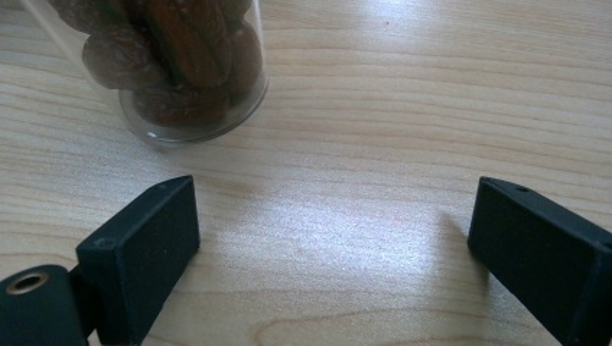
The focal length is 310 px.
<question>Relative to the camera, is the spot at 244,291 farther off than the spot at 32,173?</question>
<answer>No.</answer>
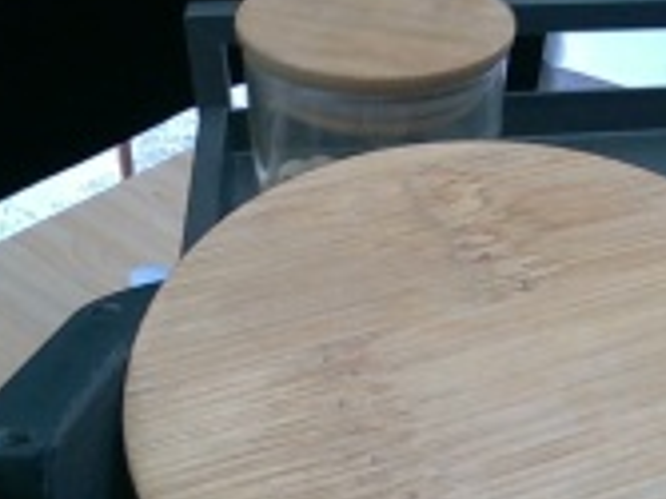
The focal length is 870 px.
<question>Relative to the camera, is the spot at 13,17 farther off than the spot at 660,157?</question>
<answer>Yes.</answer>
